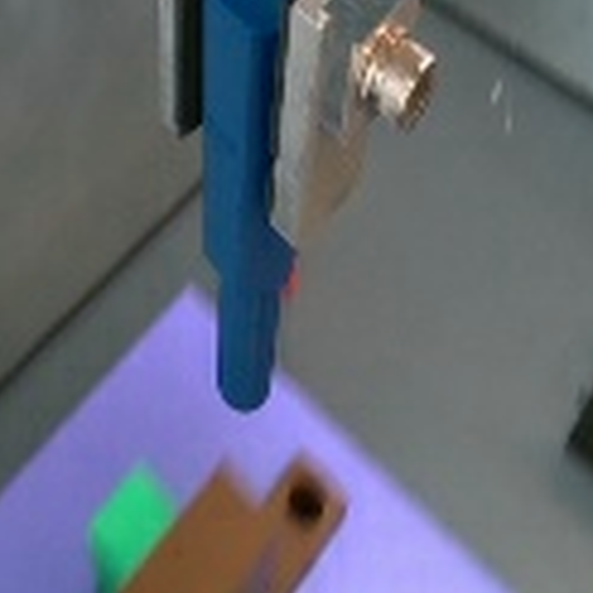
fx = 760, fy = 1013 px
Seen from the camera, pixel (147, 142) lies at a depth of 0.513m.
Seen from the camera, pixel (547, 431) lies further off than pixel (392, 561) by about 0.109m.
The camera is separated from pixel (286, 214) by 0.140m.
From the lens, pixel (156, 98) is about 0.518m away.
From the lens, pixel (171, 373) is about 0.406m away.
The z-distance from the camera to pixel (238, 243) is 0.162m.
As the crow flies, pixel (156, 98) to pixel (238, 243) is 0.377m.
